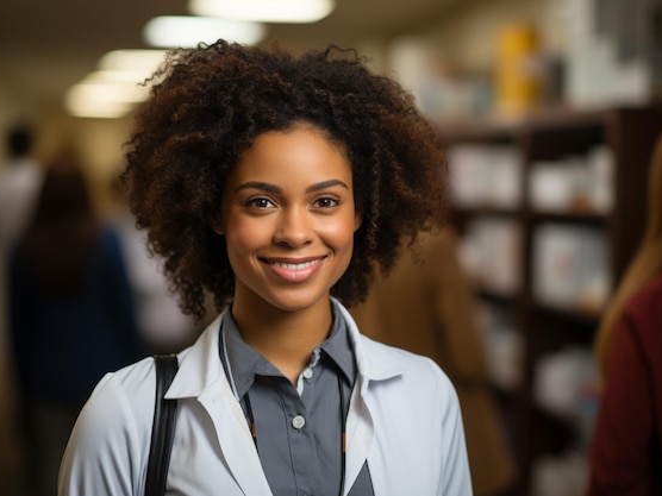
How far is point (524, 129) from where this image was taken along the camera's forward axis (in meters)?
3.75

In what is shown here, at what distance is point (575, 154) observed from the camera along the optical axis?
3783mm

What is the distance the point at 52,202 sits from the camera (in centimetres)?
287

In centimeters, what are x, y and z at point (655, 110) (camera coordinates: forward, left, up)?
(298, -109, 47)

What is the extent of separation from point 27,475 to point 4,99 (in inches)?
268

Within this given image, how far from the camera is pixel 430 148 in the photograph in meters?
1.18

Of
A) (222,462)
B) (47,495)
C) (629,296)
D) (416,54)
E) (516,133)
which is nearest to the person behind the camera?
(222,462)

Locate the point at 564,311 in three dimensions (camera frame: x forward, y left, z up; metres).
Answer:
(3.49, -0.93, -0.25)

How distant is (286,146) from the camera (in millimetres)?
1030

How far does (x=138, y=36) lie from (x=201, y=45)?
6.36 meters

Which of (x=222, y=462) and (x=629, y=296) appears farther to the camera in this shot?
(x=629, y=296)

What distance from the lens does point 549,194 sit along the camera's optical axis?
359cm

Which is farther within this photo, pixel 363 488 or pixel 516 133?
pixel 516 133

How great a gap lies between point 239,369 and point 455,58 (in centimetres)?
540

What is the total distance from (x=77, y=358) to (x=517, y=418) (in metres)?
1.99

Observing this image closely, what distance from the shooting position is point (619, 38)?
10.4 feet

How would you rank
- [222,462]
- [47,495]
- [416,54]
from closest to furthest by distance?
1. [222,462]
2. [47,495]
3. [416,54]

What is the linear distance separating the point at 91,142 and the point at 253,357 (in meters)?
19.1

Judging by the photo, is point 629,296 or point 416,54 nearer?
point 629,296

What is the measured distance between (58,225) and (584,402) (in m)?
1.98

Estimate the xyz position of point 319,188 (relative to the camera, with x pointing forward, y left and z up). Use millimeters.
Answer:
(1033, 13, 70)

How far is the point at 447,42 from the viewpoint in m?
6.39

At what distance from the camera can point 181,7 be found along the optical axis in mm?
5770
